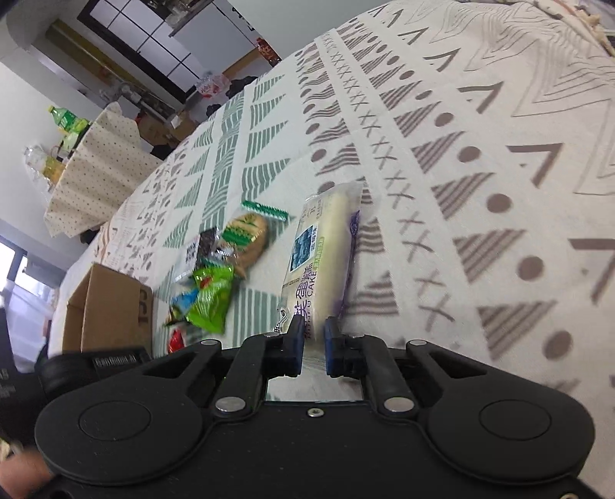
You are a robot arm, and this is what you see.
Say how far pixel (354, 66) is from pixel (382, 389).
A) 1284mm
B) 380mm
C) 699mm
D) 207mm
B)

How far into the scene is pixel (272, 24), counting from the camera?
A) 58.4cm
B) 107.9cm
B)

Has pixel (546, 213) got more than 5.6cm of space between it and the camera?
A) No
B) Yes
B)

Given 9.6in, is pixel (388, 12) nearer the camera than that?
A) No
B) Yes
A)

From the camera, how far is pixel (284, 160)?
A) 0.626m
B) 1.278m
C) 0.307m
C)

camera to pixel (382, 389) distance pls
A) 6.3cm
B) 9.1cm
A)

